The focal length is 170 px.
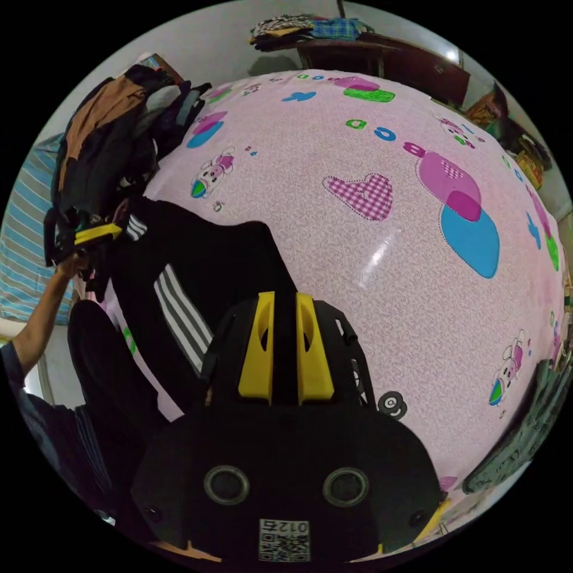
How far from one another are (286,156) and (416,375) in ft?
1.373

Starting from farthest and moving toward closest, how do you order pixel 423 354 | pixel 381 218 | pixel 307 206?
pixel 307 206, pixel 381 218, pixel 423 354

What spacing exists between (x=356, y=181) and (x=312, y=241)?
12.7 cm

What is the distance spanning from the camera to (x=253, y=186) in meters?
0.266

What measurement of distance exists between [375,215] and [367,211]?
0.040 feet

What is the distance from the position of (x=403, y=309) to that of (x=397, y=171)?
0.228 metres

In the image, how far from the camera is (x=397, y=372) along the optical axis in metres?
0.175

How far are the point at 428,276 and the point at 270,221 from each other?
244 millimetres

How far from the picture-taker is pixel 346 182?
22.2 cm

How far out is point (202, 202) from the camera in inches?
10.58

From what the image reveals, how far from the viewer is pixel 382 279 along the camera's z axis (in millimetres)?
194

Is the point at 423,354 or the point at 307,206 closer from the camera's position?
the point at 423,354

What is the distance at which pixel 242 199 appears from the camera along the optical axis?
0.267 meters

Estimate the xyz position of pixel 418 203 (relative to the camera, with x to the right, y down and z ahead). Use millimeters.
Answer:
(203, -136, 186)

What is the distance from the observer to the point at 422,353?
0.167 meters

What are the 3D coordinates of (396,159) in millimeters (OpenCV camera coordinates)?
(196, -233, 200)

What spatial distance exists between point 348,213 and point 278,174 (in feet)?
0.489

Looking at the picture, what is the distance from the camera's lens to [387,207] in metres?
0.201

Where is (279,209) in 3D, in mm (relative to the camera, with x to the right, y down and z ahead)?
(-9, -132, 249)

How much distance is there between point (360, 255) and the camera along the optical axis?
0.206m

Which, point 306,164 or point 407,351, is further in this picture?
point 306,164

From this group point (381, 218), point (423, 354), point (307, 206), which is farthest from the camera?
point (307, 206)

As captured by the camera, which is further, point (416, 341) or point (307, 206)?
point (307, 206)
